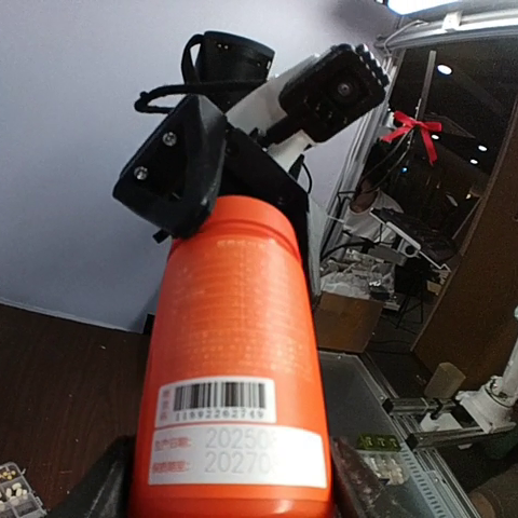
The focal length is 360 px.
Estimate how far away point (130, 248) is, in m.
0.718
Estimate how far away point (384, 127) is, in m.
0.656
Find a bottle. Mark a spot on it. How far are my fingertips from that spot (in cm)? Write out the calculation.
Where the fingertips would meet: at (230, 457), depth ~ 9.3 cm
Bottle: at (232, 442), depth ~ 6.9 cm
Forward = object depth - fingertip depth = 6.9 - 9.3 = -2.4 cm
Right of the fingertips ~ 0.0 cm
Down from the fingertips ~ -1.7 cm
Total distance = sqrt(forward**2 + right**2 + down**2) = sqrt((-2.4)**2 + 0.0**2 + (-1.7)**2) = 2.9 cm
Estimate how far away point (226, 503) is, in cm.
6.0
